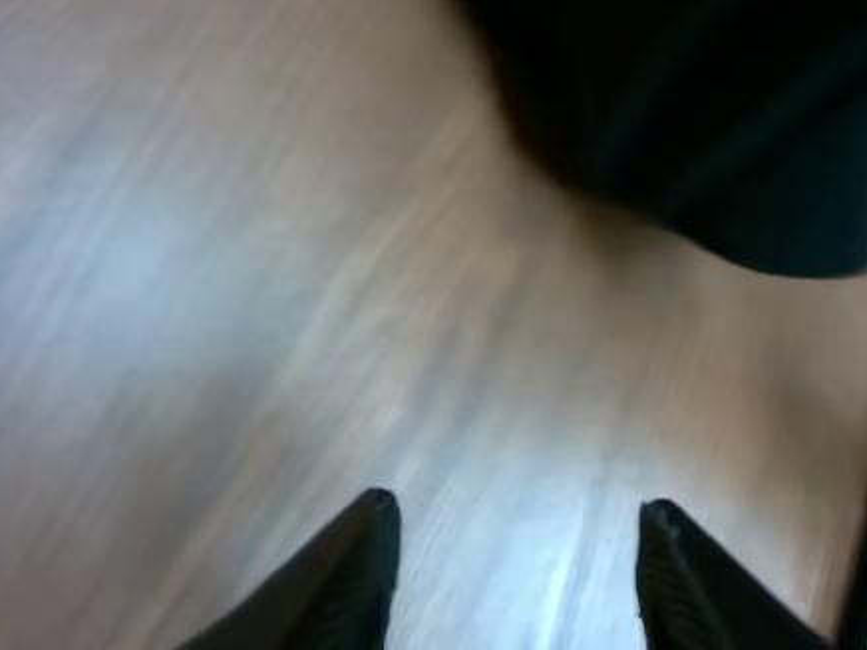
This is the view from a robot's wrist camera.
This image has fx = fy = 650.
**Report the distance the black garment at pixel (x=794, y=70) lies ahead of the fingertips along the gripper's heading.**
25.6 cm.

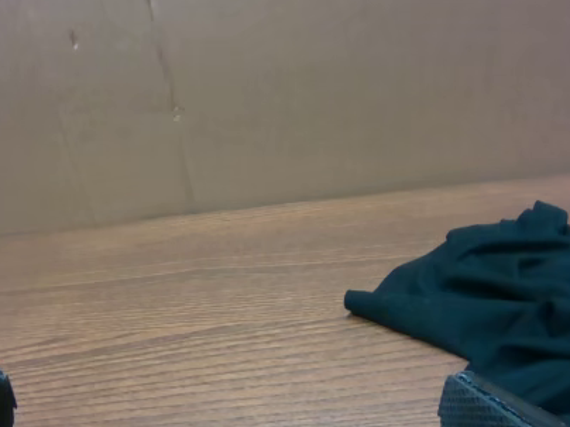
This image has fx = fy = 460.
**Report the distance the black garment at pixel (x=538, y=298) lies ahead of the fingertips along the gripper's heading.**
22.1 cm.

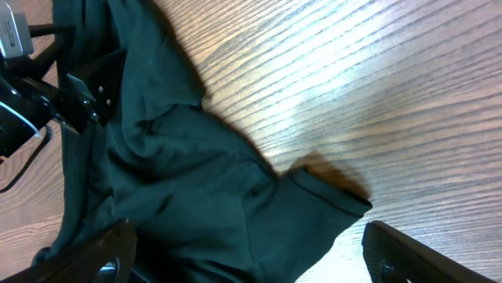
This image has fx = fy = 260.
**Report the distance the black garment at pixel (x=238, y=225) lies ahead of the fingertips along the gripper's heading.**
14.7 cm.

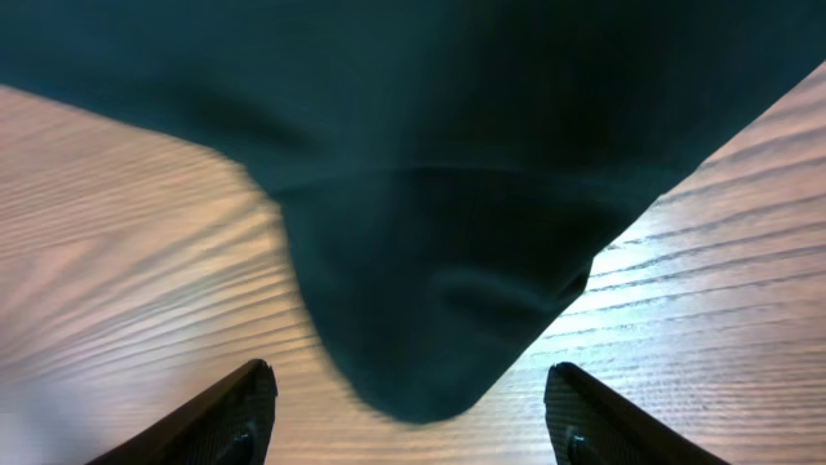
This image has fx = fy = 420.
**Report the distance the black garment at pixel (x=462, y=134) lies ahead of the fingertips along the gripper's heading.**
7.5 cm.

